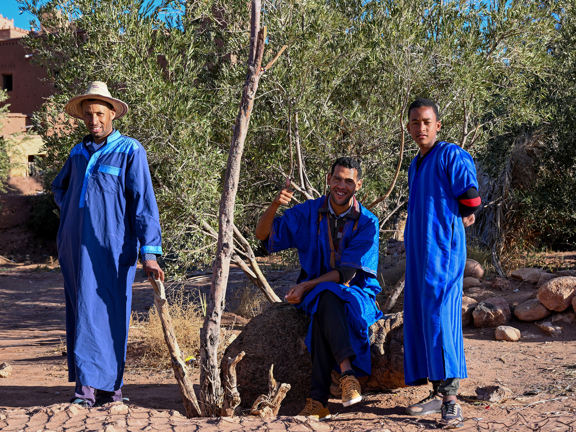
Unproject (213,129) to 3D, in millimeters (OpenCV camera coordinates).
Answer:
(-781, -906, 5537)

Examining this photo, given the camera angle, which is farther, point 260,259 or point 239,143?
point 260,259

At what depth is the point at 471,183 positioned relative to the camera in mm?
3273

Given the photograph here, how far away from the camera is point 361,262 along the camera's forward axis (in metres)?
3.71

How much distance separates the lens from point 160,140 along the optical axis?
4919 mm

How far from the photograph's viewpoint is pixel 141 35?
15.7 ft

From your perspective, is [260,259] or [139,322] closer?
[139,322]

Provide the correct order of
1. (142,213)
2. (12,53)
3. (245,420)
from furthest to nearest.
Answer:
(12,53) → (142,213) → (245,420)

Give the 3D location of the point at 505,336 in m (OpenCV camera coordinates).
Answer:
(2.36, 1.31, 5.74)

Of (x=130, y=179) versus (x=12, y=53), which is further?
(x=12, y=53)

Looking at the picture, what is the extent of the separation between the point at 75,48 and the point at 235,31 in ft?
5.07

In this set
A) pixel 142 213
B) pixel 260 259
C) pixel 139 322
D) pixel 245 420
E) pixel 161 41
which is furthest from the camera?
pixel 260 259

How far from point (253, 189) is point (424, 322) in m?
3.21

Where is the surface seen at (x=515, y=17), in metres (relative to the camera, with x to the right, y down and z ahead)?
(2.32, -2.02, 5.36)

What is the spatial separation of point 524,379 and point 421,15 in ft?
12.7

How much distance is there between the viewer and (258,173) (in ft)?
19.4

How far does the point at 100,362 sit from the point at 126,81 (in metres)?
2.59

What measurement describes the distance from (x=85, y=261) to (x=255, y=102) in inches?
107

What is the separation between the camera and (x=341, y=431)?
307 centimetres

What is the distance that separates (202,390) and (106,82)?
3077 mm

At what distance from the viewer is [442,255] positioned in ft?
10.8

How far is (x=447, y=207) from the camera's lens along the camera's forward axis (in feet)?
11.0

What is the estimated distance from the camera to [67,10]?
16.0 feet
